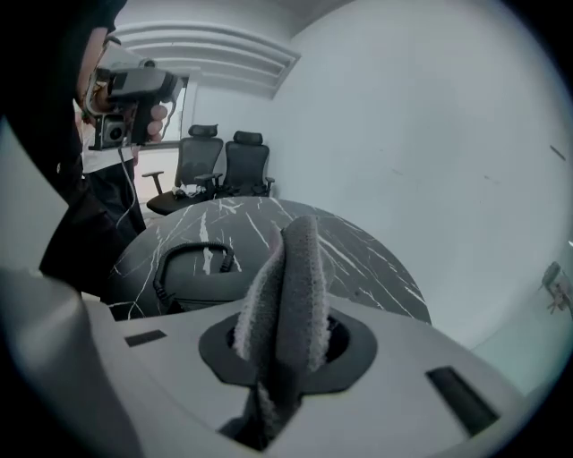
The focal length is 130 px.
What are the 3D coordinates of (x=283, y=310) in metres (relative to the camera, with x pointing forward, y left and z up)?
(0.075, 0.004, -0.051)

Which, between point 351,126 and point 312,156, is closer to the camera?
point 351,126

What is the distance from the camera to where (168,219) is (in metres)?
0.328

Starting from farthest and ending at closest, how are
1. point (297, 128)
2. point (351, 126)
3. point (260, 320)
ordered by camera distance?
point (297, 128)
point (351, 126)
point (260, 320)

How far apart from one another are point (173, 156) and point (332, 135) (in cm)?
183.0

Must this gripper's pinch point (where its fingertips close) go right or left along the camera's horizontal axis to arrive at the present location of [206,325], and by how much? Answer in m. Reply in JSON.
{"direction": "left", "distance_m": 0.039}

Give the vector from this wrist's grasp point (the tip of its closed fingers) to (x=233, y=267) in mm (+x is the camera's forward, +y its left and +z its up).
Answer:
(147, 107, -27)

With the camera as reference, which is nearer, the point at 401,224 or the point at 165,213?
the point at 401,224

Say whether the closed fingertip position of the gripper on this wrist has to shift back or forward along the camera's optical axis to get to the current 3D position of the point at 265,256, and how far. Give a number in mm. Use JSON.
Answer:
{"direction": "forward", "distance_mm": 196}

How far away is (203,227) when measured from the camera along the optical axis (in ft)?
1.116

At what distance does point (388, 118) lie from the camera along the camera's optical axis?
0.451 meters

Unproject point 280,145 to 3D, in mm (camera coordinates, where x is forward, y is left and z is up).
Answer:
(1287, 98, 874)

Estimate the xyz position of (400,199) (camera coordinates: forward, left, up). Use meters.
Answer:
(0.495, -0.493, 0.130)

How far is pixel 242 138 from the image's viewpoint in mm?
1362

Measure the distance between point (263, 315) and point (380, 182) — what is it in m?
0.731

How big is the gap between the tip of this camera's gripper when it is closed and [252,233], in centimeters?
28.3

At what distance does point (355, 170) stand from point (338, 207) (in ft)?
0.812

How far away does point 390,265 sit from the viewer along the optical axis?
1.178ft

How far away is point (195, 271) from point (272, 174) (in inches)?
57.15

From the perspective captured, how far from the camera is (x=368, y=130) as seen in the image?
556 millimetres

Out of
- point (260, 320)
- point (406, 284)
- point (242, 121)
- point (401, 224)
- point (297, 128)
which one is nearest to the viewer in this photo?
point (260, 320)

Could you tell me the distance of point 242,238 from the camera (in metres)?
0.339

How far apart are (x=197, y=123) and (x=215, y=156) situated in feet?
1.856

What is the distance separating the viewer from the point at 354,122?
60.5 centimetres

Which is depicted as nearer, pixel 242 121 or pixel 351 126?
pixel 351 126

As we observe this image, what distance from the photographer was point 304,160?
1.023 metres

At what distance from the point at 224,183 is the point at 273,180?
0.601m
